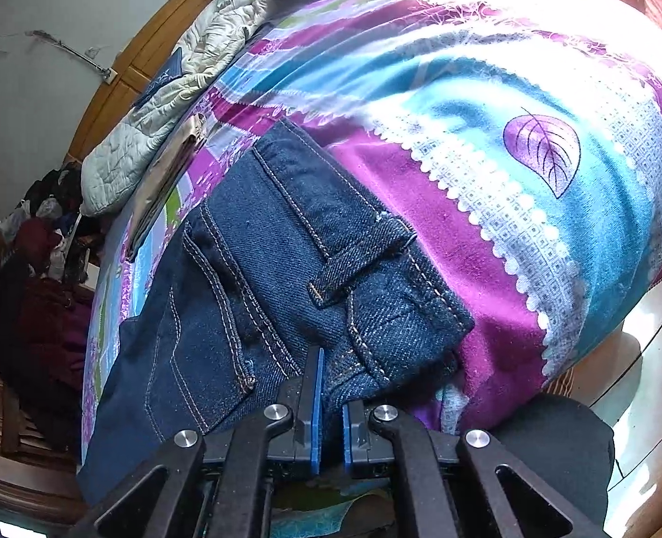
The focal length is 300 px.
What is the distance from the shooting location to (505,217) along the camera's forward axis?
96 mm

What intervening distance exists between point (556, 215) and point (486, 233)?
0.098 feet

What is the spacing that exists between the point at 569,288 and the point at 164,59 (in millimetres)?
1771

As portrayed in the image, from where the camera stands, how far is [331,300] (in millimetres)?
114

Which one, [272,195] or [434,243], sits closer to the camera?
[434,243]

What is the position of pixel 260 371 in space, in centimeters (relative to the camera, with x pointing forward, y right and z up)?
(12.5, -3.2, -4.6)

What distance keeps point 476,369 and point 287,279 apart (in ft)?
0.282

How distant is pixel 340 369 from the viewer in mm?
100

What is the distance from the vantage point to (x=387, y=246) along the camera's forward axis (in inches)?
4.21

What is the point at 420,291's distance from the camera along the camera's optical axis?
97mm

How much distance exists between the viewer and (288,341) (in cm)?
12.0

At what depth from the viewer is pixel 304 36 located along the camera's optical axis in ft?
1.194

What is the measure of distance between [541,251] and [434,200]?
0.161 ft

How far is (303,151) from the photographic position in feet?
0.518

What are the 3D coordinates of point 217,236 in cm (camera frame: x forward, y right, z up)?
(17.2, -7.0, 2.0)

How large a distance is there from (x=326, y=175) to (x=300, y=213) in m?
0.023

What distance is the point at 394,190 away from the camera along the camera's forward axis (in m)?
0.127

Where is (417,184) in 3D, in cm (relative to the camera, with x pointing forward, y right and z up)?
(12.3, 3.8, 3.8)

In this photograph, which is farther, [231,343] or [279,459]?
[231,343]

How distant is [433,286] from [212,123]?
0.546 m

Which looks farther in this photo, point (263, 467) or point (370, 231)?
point (370, 231)

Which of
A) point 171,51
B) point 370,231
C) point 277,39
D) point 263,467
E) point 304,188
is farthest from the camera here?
point 171,51

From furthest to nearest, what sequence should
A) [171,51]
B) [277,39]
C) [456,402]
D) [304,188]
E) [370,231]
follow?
[171,51] → [277,39] → [304,188] → [370,231] → [456,402]
